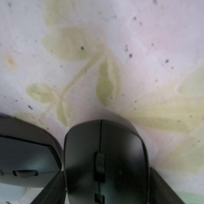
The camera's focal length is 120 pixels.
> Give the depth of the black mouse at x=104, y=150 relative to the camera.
~74 mm
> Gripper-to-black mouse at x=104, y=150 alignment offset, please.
Left: 1 mm and up: 34 mm
